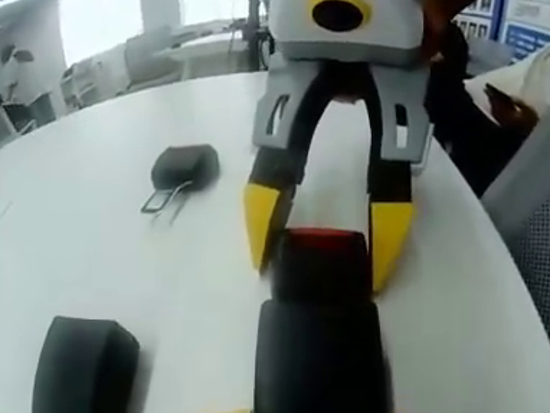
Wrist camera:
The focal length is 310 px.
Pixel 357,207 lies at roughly 221 millimetres from the camera.
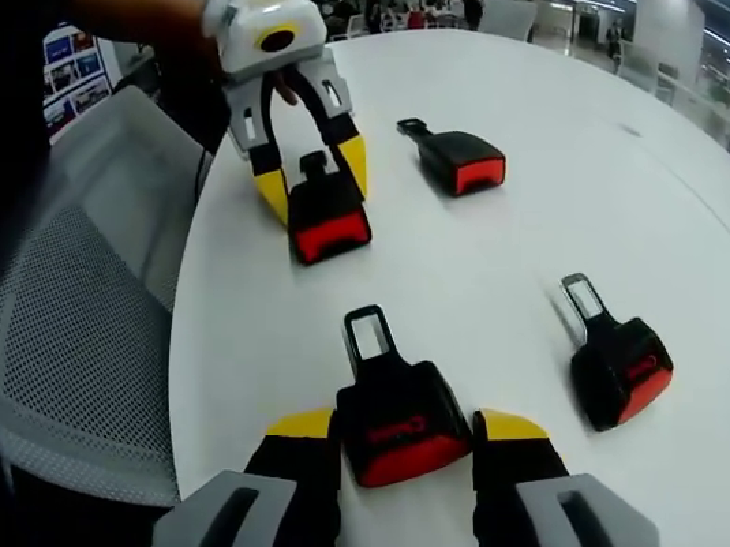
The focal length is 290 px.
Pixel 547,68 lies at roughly 510 millimetres from the camera.
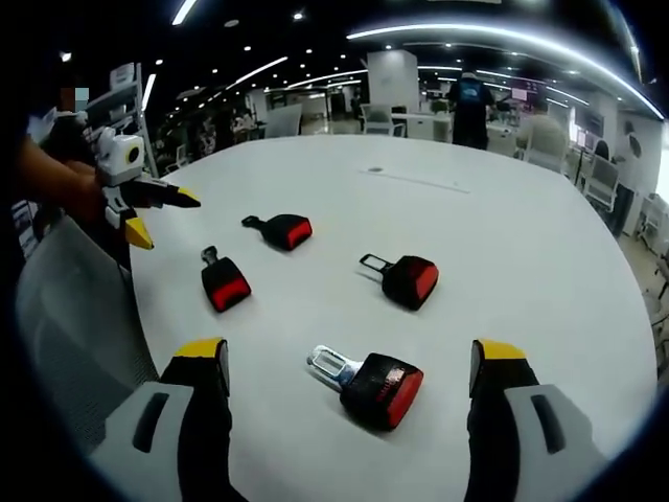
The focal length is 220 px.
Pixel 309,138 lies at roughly 1300 millimetres from the camera.
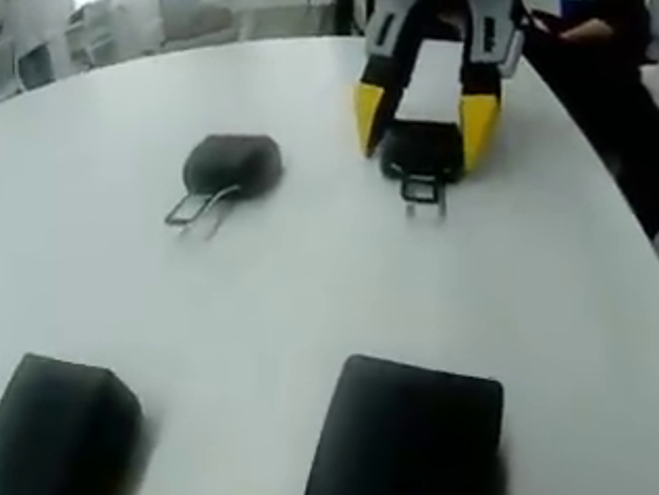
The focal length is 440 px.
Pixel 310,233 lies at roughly 227 millimetres from the camera.
